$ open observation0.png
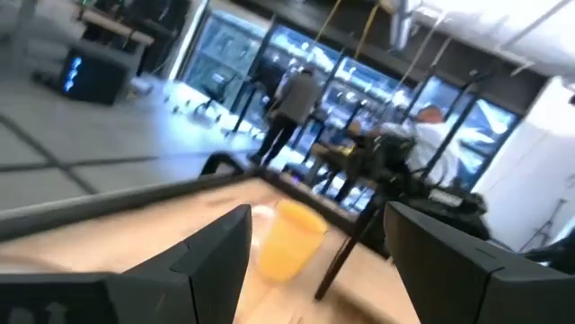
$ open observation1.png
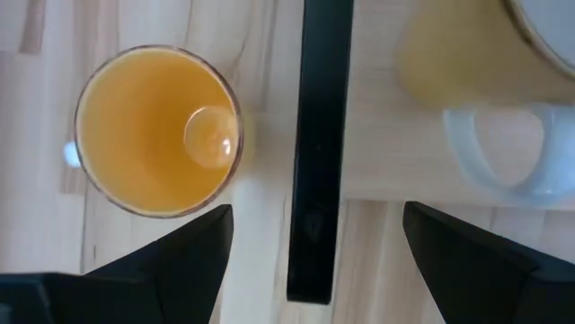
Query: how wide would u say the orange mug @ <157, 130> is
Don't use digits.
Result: eleven centimetres
